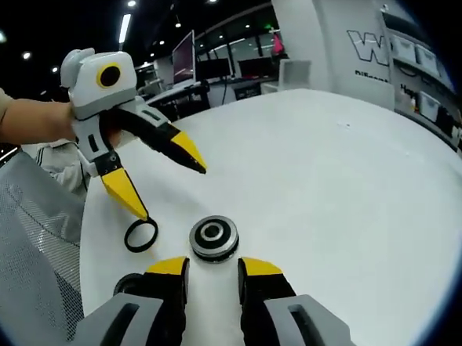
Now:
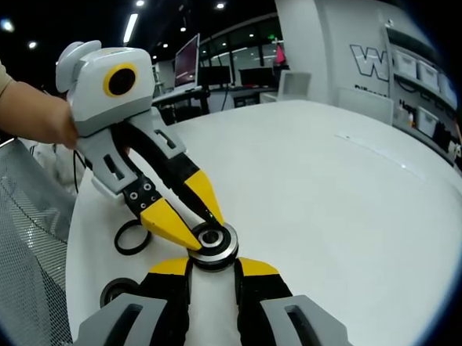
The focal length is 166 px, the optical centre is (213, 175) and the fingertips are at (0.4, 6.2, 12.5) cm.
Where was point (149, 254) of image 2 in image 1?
[157, 250]
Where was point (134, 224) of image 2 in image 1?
[142, 222]
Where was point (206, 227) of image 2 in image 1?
[208, 221]
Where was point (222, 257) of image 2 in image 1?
[223, 249]
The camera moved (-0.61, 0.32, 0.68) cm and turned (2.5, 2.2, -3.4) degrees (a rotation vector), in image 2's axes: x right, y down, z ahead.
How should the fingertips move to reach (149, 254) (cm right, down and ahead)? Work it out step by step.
In image 1: (157, 250)
Lens distortion: too large to triangulate
Estimated depth ≈ 13.5 cm
Right of the camera ≈ -6.0 cm
Down from the camera ≈ 7.3 cm
Offset = (right, down, depth) - fingertips = (-6.0, 7.3, 13.5) - (0.4, 6.2, 12.5) = (-6.4, 1.1, 1.0) cm
Between the fingers? no
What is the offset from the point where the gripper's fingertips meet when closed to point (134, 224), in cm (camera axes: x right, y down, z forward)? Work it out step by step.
In image 1: (142, 222)
Lens distortion: too large to triangulate
Estimated depth ≈ 16.8 cm
Right of the camera ≈ -9.0 cm
Down from the camera ≈ 5.5 cm
Offset = (right, down, depth) - fingertips = (-9.0, 5.5, 16.8) - (0.4, 6.2, 12.5) = (-9.4, -0.7, 4.3) cm
Between the fingers? no
